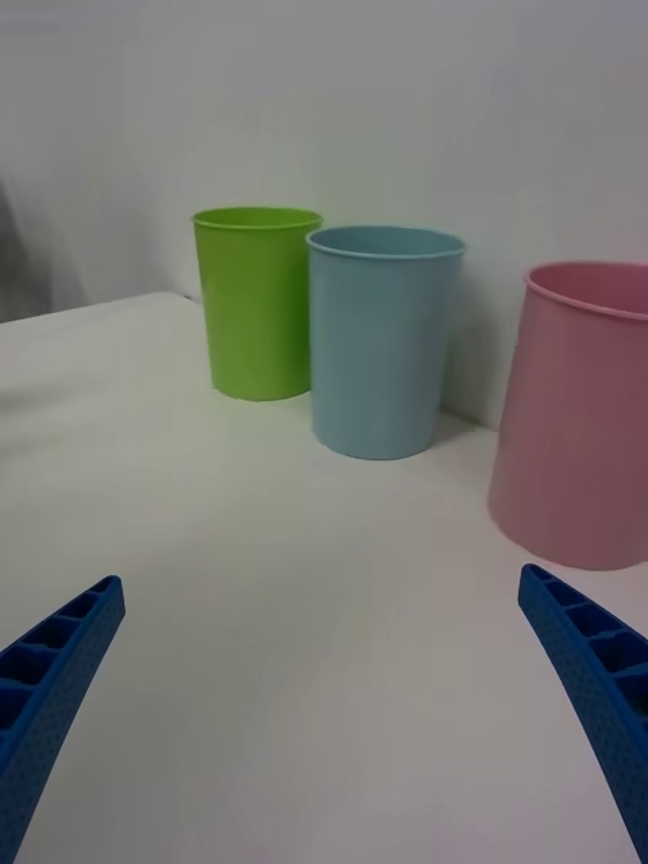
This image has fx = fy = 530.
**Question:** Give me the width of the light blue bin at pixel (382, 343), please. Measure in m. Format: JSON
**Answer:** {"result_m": 0.141}

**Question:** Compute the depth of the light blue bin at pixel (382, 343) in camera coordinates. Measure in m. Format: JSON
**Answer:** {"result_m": 0.517}

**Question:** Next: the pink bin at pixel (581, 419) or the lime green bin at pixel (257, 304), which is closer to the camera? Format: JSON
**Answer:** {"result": "pink bin"}

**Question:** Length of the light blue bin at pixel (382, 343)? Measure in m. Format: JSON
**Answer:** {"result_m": 0.266}

